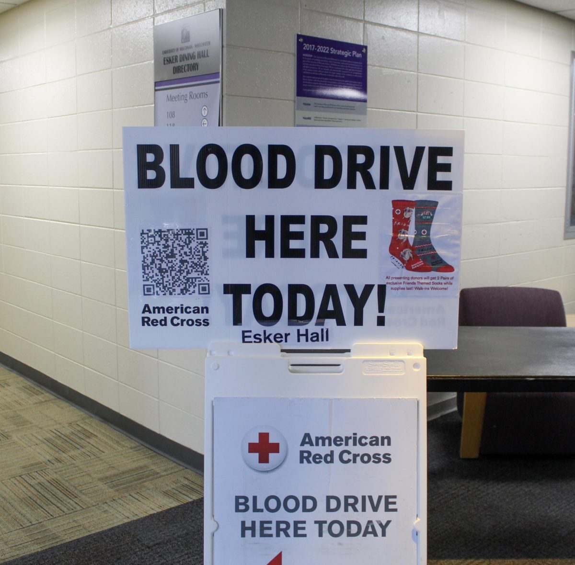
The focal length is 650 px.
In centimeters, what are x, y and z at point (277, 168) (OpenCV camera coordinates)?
(-2, -22, 125)

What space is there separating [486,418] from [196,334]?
85.1 inches

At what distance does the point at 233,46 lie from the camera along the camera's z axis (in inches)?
102

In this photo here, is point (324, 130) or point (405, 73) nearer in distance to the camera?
point (324, 130)

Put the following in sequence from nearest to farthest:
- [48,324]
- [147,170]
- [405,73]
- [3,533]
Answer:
1. [147,170]
2. [3,533]
3. [405,73]
4. [48,324]

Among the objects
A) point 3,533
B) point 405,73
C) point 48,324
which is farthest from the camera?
point 48,324

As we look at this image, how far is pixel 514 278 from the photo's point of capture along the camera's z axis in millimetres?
4047

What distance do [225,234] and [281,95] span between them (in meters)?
1.64

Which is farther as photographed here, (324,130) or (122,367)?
(122,367)

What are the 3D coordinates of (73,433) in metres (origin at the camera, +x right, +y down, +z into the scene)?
(-1.18, 0.83, 3.56)

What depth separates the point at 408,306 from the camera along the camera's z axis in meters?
1.27

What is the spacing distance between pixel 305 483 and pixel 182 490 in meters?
1.79

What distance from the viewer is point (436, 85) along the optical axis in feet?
11.2

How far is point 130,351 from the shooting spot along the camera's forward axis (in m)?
3.41

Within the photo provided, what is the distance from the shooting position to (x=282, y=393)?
1248 millimetres

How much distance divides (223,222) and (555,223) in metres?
3.60

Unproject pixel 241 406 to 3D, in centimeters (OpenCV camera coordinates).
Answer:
(-9, 24, 125)

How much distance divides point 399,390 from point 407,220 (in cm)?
33

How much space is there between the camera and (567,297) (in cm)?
448

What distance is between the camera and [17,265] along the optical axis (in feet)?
14.5

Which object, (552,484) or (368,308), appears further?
(552,484)

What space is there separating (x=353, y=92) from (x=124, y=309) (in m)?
1.60

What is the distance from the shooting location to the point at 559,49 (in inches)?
162
